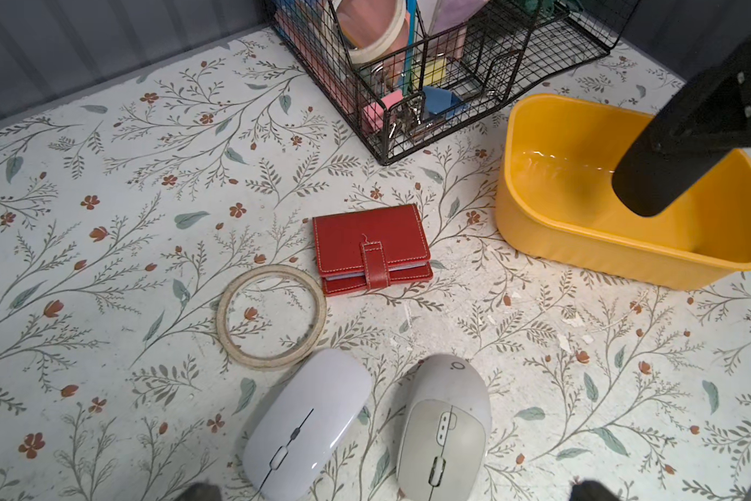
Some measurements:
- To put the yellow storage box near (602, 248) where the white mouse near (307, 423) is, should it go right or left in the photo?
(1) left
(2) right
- (1)
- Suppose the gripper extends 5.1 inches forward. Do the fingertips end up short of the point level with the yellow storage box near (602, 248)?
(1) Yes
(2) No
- (1)
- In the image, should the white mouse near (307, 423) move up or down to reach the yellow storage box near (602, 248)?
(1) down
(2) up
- (2)
